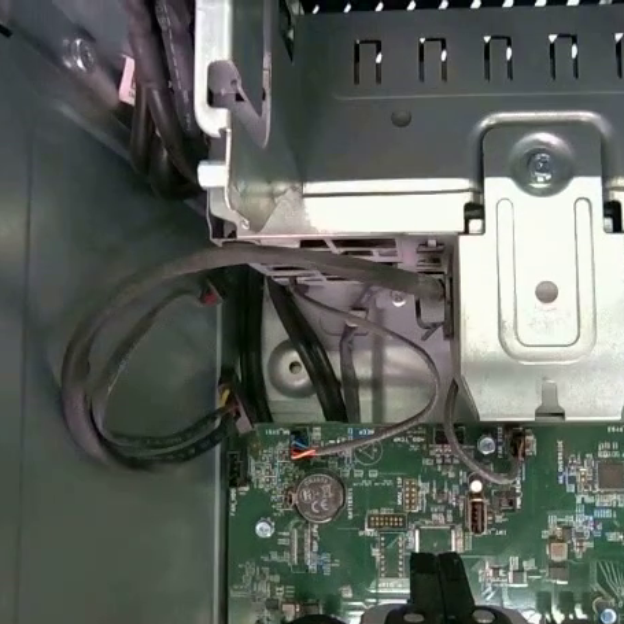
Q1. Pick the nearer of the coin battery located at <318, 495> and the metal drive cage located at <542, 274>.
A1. metal drive cage

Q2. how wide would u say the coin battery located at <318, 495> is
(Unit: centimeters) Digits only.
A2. 2.2

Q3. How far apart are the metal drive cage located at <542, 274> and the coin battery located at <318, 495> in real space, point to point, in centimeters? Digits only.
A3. 13.2

